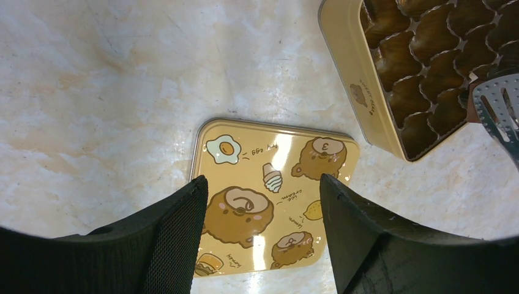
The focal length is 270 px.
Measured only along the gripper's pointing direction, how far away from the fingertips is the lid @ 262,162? 8.1 centimeters
